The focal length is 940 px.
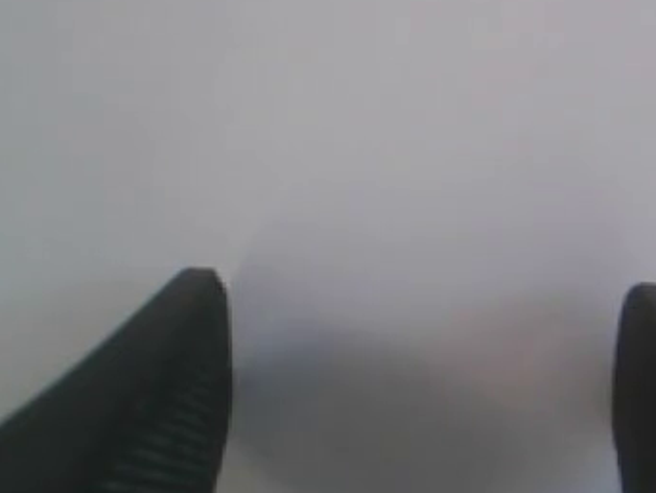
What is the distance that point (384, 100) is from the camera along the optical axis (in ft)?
0.419

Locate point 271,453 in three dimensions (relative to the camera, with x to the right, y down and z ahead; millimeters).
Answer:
(-7, 27, 130)

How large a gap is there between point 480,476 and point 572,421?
0.046ft

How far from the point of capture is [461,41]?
0.414ft

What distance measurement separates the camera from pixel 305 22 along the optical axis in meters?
0.129

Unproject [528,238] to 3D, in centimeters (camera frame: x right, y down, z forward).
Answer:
(2.7, -0.1, 12.6)

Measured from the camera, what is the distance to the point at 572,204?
125mm

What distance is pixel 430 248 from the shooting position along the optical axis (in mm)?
127

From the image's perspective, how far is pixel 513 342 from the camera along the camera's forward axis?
12.6cm

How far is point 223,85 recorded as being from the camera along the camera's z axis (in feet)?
0.428

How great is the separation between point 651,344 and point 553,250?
24mm

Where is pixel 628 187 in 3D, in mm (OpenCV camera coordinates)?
(40, -8, 124)

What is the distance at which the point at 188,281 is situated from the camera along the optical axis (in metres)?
0.117

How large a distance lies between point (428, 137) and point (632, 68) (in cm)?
2.9

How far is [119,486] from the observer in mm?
85

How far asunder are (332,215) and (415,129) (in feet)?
0.053
